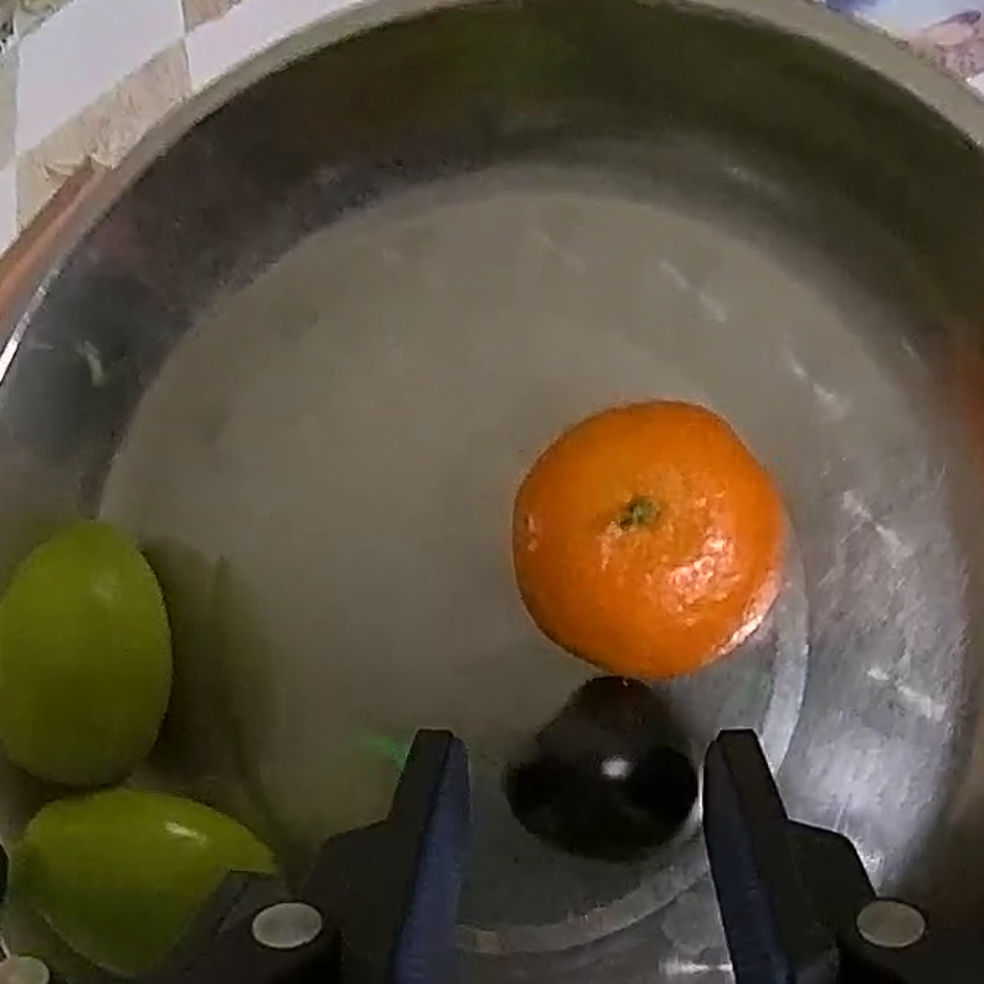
Q: Is the x-value of the green fruit at column 80, row 641 larger than that of the orange at column 651, row 527 in the image?
A: no
Q: Would a gripper entering from the left border of the photo reach the orange at column 651, row 527 sooner than one entering from the right border?
A: no
Q: Moving sideways at a steady speed, the green fruit at column 80, row 641 would exit the picture slowest by heading which way, right or left?
A: right
